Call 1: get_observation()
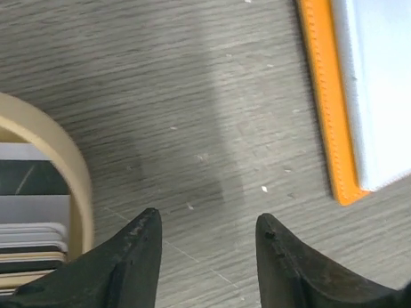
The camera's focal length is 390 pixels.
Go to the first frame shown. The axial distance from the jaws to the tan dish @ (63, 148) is 0.3 inches.
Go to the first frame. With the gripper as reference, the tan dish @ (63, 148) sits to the left.
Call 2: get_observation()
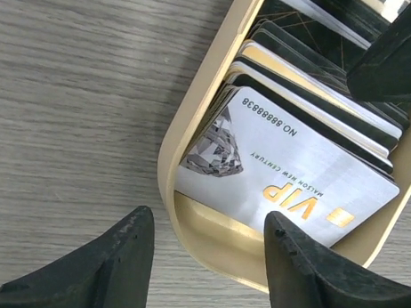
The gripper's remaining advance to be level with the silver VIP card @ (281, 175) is 0.6 inches.
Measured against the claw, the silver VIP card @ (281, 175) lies right.
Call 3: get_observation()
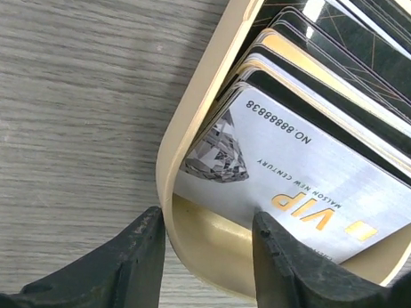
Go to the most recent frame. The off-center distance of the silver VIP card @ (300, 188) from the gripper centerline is 1.3 inches to the right.
